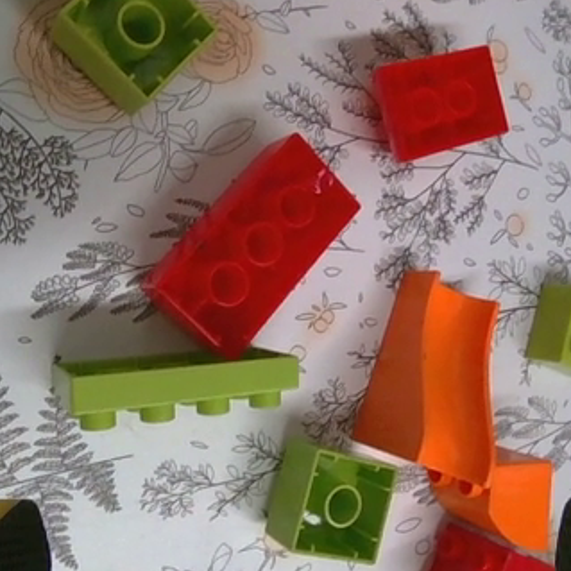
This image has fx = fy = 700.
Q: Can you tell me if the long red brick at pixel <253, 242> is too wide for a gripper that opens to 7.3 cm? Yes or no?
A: No.
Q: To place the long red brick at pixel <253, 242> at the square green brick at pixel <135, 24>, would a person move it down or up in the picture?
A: Up.
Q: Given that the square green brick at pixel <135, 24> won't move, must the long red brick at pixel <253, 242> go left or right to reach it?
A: Left.
